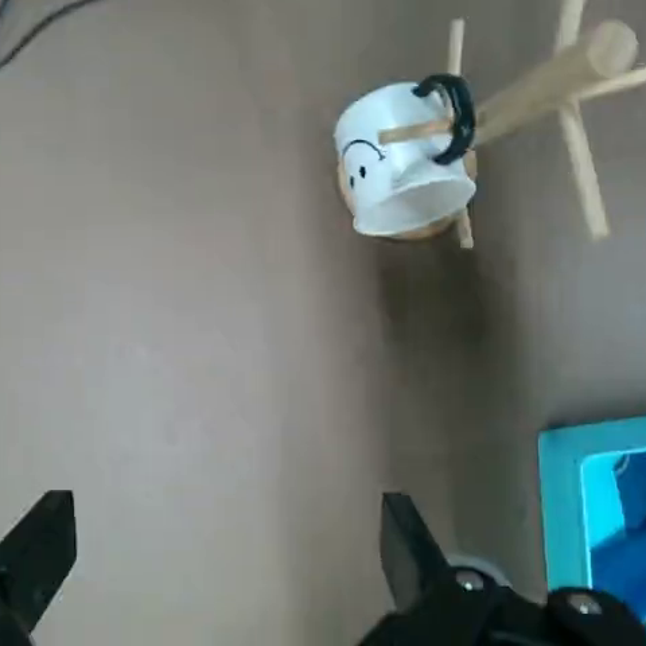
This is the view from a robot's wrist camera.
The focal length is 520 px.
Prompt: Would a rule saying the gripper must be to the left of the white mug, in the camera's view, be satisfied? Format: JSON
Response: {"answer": "yes"}

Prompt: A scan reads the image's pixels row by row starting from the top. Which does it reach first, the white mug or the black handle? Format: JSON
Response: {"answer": "the black handle"}

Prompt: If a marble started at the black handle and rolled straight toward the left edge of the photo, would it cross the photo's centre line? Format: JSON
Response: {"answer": "yes"}

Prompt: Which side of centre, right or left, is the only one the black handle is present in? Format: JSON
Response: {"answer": "right"}

